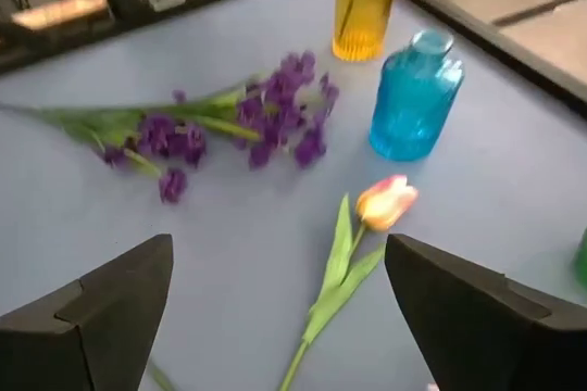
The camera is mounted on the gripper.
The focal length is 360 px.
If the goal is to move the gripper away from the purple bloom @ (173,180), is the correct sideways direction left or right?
Right
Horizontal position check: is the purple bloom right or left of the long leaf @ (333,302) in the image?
Left
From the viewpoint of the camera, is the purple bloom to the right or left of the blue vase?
Left
